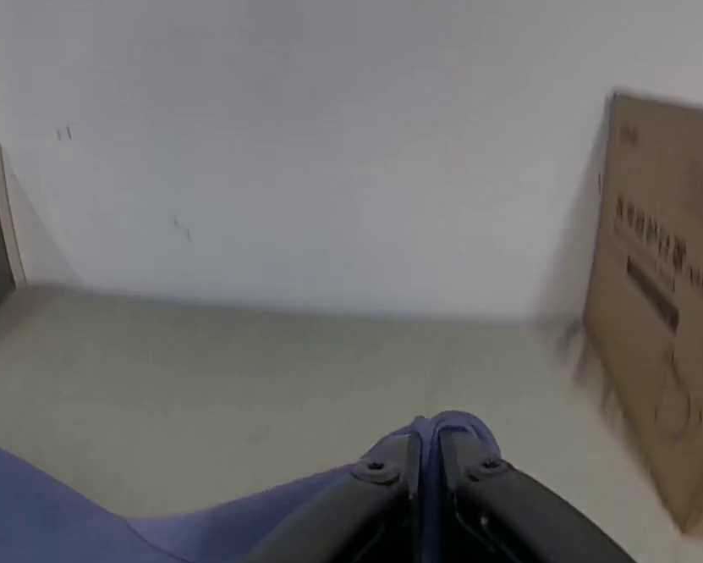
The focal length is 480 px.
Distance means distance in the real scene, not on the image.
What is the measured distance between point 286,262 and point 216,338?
0.230 metres

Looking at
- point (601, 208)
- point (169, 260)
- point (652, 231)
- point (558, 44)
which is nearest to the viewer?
point (652, 231)

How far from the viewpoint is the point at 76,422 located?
2.371 ft

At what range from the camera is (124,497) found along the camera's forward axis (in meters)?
0.590

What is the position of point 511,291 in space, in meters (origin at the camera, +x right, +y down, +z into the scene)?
(0.351, 0.026, 1.023)

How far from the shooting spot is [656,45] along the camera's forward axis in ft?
2.452

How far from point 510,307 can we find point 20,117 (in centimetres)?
134.2

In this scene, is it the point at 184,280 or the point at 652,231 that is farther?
the point at 184,280

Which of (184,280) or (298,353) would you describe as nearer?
(298,353)

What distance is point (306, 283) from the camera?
1.093 metres

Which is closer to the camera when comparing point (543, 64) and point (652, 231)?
point (652, 231)

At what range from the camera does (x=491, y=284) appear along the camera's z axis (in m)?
1.023

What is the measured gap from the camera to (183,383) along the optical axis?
83.5cm

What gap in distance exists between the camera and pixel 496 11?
79.1 centimetres

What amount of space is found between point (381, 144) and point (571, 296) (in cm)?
54.2

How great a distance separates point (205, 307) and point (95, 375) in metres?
0.323

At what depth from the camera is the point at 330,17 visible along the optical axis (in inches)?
33.58

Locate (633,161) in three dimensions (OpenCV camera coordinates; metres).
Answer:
(0.492, -0.207, 0.726)

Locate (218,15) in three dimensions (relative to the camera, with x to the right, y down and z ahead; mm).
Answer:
(-297, -538, 886)

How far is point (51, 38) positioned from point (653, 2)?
1386 mm

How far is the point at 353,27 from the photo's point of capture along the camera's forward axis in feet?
2.803

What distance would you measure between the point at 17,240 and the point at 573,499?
4.833 feet

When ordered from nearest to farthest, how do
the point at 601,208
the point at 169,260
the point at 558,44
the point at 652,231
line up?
the point at 652,231 < the point at 558,44 < the point at 601,208 < the point at 169,260
